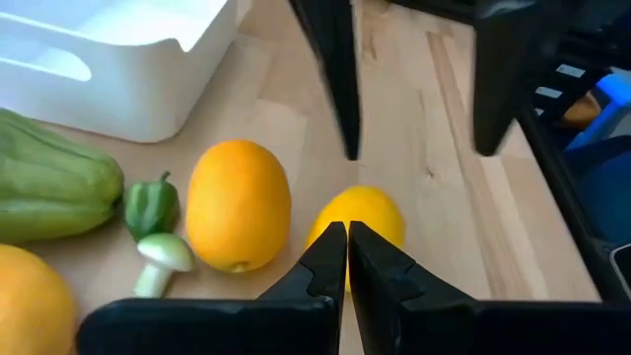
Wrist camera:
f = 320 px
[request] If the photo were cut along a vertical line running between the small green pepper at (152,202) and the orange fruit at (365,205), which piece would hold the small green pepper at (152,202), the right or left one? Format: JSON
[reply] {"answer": "left"}
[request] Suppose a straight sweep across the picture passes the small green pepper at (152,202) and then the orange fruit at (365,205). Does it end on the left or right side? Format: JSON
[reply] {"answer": "right"}
